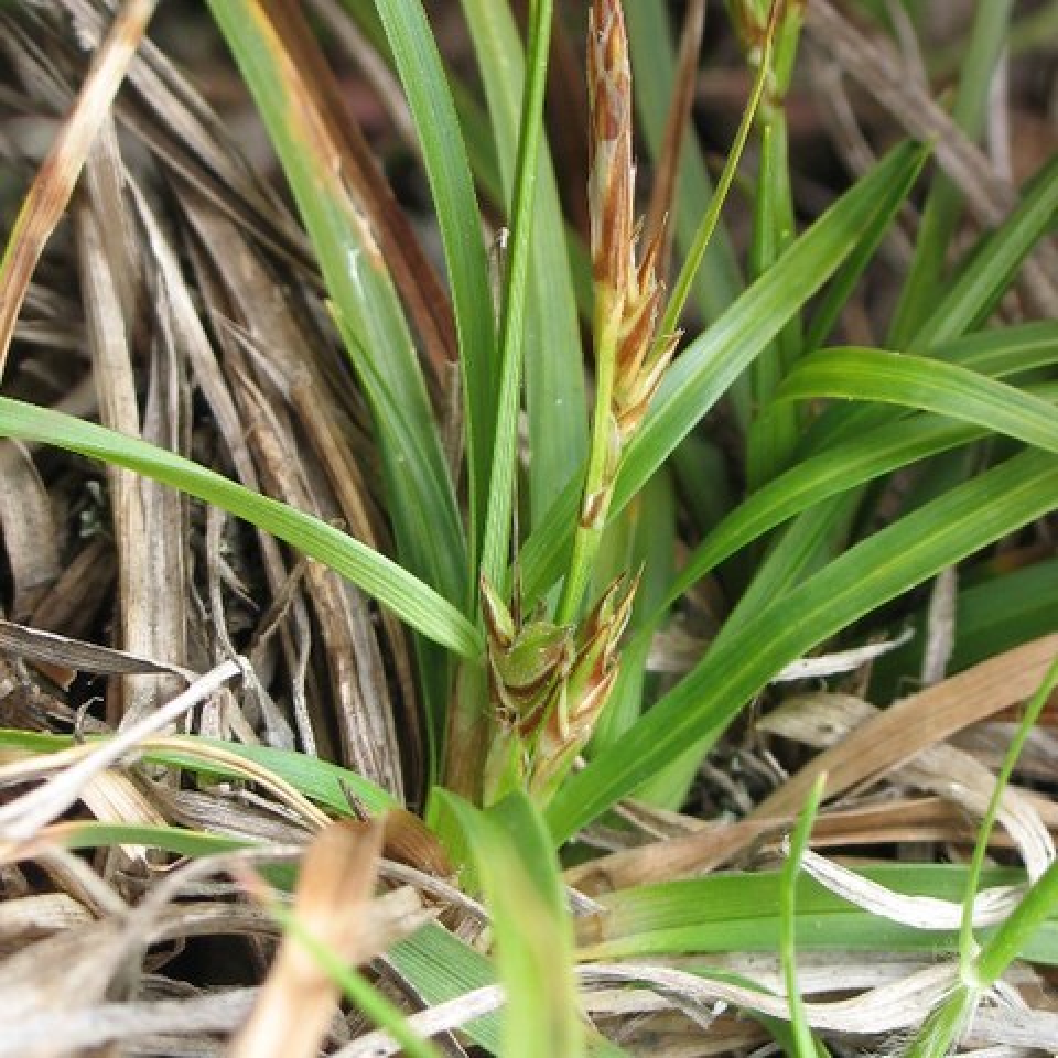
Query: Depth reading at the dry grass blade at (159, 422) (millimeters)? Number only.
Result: 140
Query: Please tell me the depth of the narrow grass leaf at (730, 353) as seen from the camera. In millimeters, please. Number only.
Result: 131
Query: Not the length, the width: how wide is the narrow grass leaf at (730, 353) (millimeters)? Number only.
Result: 3
